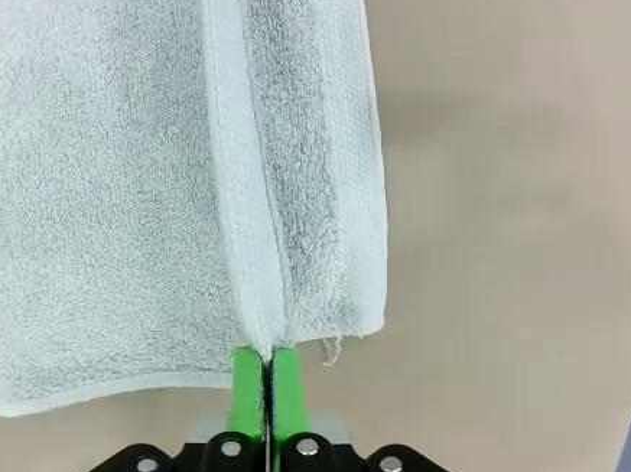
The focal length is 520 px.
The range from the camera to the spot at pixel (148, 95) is 15.2 centimetres.
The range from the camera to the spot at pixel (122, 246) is 16.3 centimetres.
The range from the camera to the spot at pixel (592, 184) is 21.8 centimetres.
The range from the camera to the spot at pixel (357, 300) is 19.0 centimetres.
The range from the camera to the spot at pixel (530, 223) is 21.5 centimetres.
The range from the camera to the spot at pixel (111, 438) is 20.5 centimetres.
